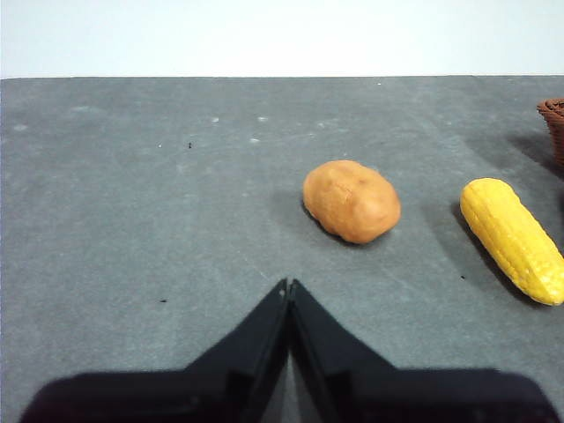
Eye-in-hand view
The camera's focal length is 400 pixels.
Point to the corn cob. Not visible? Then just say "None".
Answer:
513,239
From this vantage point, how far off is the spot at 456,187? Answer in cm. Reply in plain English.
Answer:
In this image, the depth of the spot at 456,187 is roughly 41.6 centimeters.
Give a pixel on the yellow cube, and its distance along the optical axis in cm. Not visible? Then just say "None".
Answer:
None
